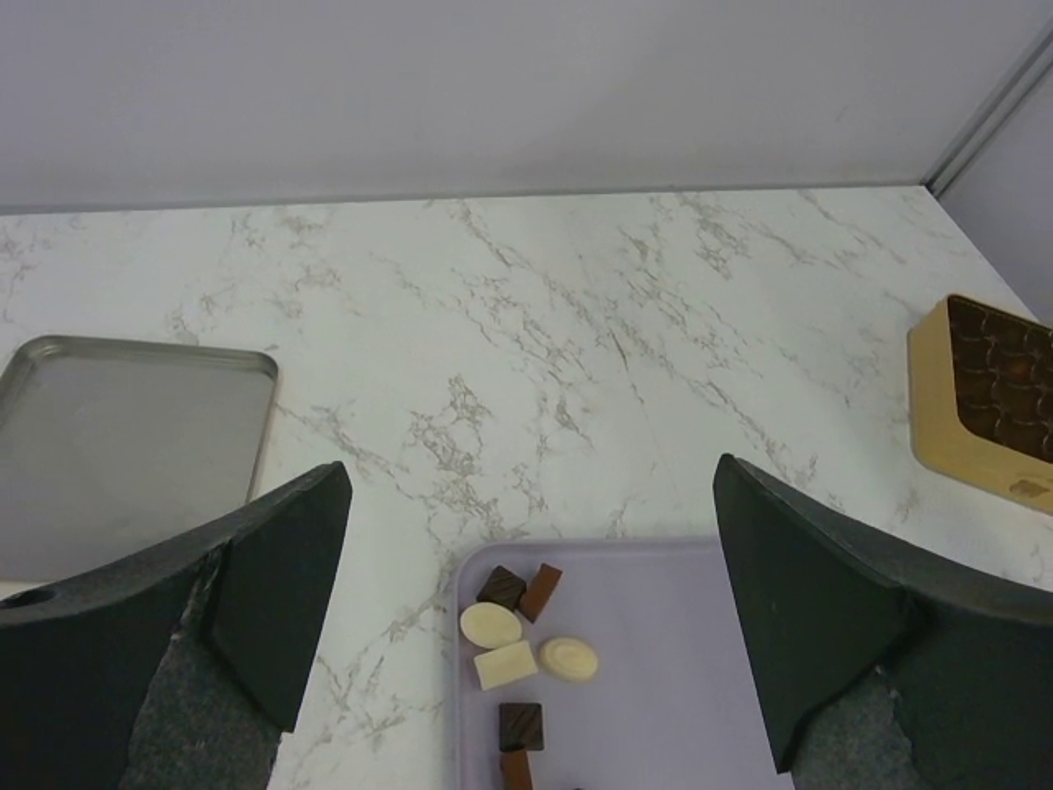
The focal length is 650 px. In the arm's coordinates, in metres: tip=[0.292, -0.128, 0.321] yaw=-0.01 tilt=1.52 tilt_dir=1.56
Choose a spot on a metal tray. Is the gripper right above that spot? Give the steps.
Metal tray: at (134, 440)
Spot straight below the gripper: (446, 724)
Gap right in the picture ≈ -0.239 m
Gap up in the picture ≈ 0.175 m
Picture right, in the arm's axes = (cos(yaw), sin(yaw)) = (cos(-0.01), sin(-0.01)) = (1.000, -0.010)
Picture up, in the arm's axes = (-sin(yaw), cos(yaw)) = (0.010, 1.000)
Move = gap right × picture right + gap up × picture up = -0.239 × (1.000, -0.010) + 0.175 × (0.010, 1.000) = (-0.237, 0.177) m
Target = tip + move = (0.292, -0.128) + (-0.237, 0.177) = (0.055, 0.049) m
Distance to move = √((-0.237)² + 0.177²) = 0.296 m
Lined up (within 0.02 m)? 0.296 ≥ 0.02, so no
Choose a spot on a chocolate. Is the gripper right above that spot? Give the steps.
Chocolate: at (520, 720)
Spot straight below the gripper: (446, 724)
Gap right in the picture ≈ 0.044 m
Gap up in the picture ≈ 0.001 m
Picture right, in the arm's axes = (cos(yaw), sin(yaw)) = (cos(-0.01), sin(-0.01)) = (1.000, -0.010)
Picture up, in the arm's axes = (-sin(yaw), cos(yaw)) = (0.010, 1.000)
Move = gap right × picture right + gap up × picture up = 0.044 × (1.000, -0.010) + 0.001 × (0.010, 1.000) = (0.044, 0.001) m
Target = tip + move = (0.292, -0.128) + (0.044, 0.001) = (0.336, -0.127) m
Distance to move = √(0.044² + 0.001²) = 0.044 m
Lined up (within 0.02 m)? 0.044 ≥ 0.02, so no
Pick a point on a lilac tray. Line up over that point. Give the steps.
Lilac tray: at (667, 720)
Spot straight below the gripper: (446, 724)
Gap right in the picture ≈ 0.141 m
Gap up in the picture ≈ 0.006 m
Picture right, in the arm's axes = (cos(yaw), sin(yaw)) = (cos(-0.01), sin(-0.01)) = (1.000, -0.010)
Picture up, in the arm's axes = (-sin(yaw), cos(yaw)) = (0.010, 1.000)
Move = gap right × picture right + gap up × picture up = 0.141 × (1.000, -0.010) + 0.006 × (0.010, 1.000) = (0.141, 0.005) m
Target = tip + move = (0.292, -0.128) + (0.141, 0.005) = (0.433, -0.123) m
Distance to move = √(0.141² + 0.005²) = 0.141 m
Already lined up (within 0.02 m)? 0.141 ≥ 0.02, so no
